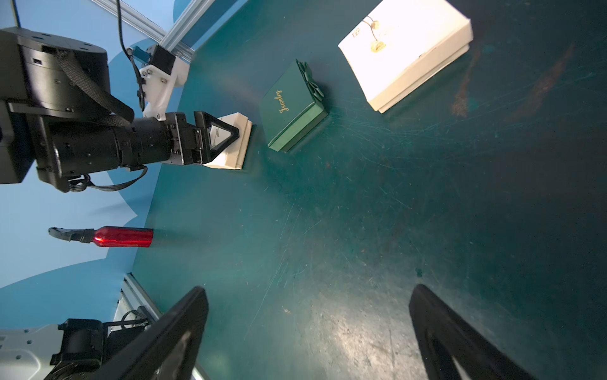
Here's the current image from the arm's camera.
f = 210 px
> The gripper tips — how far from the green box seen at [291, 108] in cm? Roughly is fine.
22
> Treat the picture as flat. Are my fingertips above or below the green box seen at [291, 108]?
below
